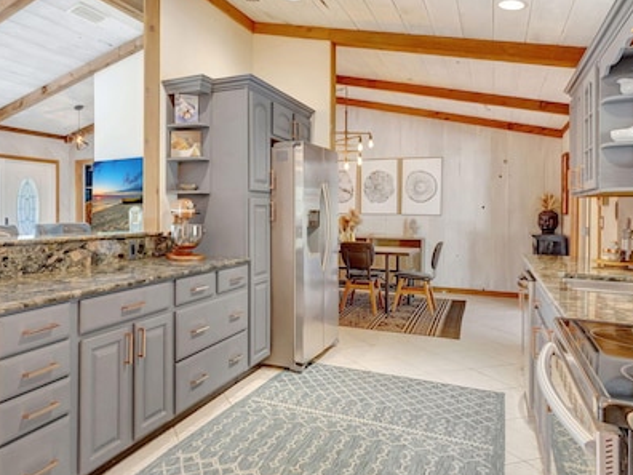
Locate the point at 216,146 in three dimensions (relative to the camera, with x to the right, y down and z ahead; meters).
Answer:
(-0.75, -0.68, 3.67)

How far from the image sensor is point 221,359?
3317mm

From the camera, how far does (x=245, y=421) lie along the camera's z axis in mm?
3054

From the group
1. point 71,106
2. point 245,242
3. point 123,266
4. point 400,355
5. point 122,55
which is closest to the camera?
point 123,266

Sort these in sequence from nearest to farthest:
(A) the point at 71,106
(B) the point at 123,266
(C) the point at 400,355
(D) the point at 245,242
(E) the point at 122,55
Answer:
1. (B) the point at 123,266
2. (D) the point at 245,242
3. (C) the point at 400,355
4. (E) the point at 122,55
5. (A) the point at 71,106

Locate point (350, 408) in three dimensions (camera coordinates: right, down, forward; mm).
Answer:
(197, 1065, 3340)

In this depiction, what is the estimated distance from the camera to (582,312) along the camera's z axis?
2.01 m

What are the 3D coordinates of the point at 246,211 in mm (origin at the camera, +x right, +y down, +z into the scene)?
(-509, -187, 3623)

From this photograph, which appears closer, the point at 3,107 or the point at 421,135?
the point at 3,107

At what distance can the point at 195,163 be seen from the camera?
12.4 ft

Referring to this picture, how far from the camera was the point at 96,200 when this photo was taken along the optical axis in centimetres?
578

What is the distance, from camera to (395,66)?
210 inches

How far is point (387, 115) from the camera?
7939mm

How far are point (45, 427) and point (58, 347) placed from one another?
0.31 metres

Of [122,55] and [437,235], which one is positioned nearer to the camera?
[122,55]

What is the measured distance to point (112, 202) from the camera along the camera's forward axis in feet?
18.7

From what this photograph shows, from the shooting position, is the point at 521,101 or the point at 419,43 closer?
the point at 419,43

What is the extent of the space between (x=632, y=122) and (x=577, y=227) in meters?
3.22

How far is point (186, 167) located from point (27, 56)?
301 centimetres

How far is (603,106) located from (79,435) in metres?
3.18

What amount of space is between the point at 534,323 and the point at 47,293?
101 inches

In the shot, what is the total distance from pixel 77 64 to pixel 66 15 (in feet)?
4.05

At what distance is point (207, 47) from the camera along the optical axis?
13.4 feet
